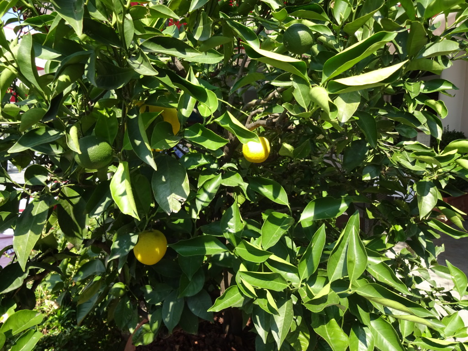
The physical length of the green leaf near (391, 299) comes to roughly 5 inches.
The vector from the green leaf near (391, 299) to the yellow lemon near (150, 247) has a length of 18 inches.
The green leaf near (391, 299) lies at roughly 29 inches from the camera.
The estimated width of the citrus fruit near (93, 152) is 2 inches.
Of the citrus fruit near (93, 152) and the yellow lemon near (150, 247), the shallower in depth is the citrus fruit.
